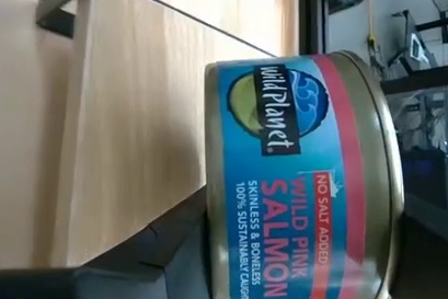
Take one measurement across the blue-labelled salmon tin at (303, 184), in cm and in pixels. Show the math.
Real size ≈ 4.5 cm
Opposite edges: (206, 188), (401, 182)
Size in the image = √((401 - 206)² + (188 - 182)²) = 195 px
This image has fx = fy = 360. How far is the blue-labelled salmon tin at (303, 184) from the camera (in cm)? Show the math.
Depth = focal length × real size / size in the image = 360 × 4.5 / 195 = 8.3 cm
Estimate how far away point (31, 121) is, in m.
0.148
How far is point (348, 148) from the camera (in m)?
0.082
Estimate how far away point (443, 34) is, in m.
3.505
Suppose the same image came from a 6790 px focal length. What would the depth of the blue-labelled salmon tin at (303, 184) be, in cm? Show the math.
Depth = focal length × real size / size in the image = 6790 × 4.5 / 195 = 156.7 cm
